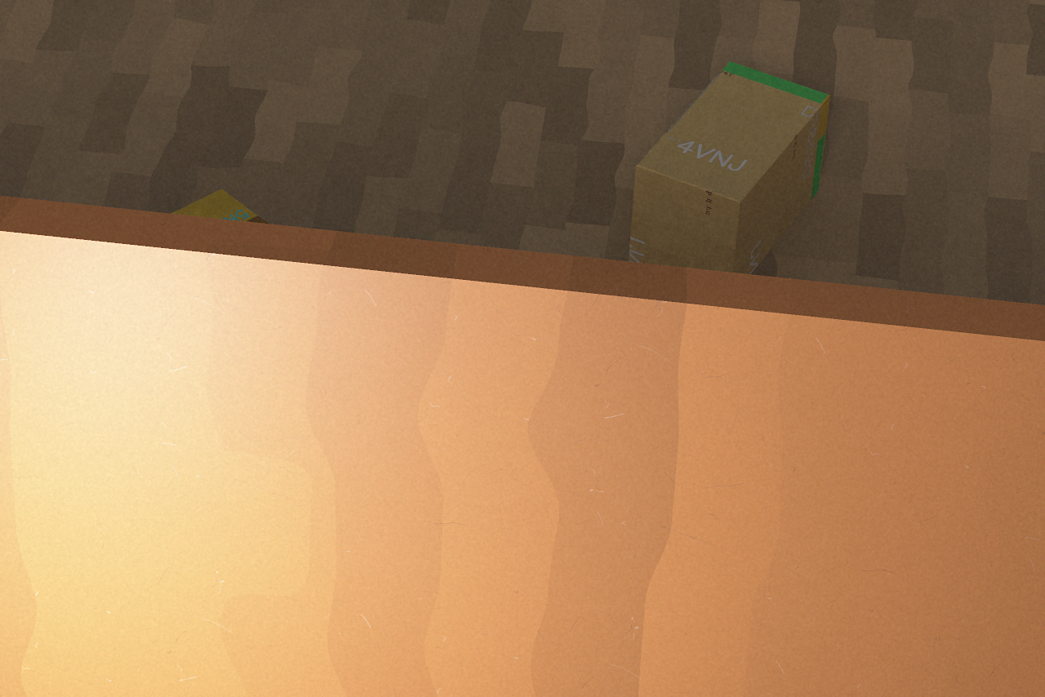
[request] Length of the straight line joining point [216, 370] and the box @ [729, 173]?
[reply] 2.6 ft
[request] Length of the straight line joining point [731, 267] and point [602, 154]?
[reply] 0.5 ft
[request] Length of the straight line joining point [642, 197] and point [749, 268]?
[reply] 0.3 ft
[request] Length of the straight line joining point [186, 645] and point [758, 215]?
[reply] 2.5 ft
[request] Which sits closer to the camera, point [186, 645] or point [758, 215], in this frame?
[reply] point [186, 645]
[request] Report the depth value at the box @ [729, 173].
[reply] 6.5 ft
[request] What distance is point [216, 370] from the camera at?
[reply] 4.0 ft
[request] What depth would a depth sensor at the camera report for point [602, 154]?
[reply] 6.9 ft
